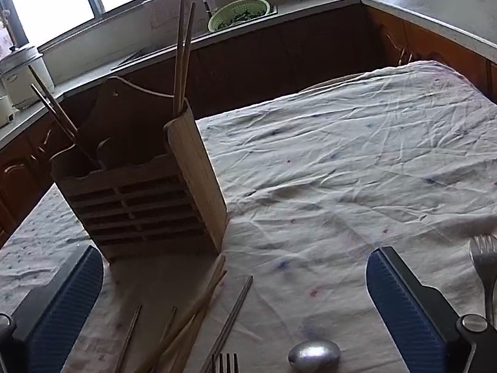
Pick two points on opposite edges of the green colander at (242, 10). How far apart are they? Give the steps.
Actual span ~ 30.8 cm
Opposite edges: (208, 22), (268, 2)
Apparent span = sqrt((268 - 208)**2 + (22 - 2)**2) = 63 px
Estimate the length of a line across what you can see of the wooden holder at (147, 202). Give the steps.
Actual span ~ 18.3 cm
Opposite edges: (102, 90), (163, 253)
Apparent span = sqrt((163 - 102)**2 + (253 - 90)**2) = 174 px
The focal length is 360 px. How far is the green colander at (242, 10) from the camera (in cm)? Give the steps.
Distance = focal length * actual span / apparent span = 360 * 30.8 / 63 = 176.0 cm
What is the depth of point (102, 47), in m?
2.101
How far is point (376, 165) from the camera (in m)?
0.386
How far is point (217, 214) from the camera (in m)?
0.370
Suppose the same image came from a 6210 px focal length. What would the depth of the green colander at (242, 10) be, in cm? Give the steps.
Distance = focal length * actual span / apparent span = 6210 * 30.8 / 63 = 3036.0 cm
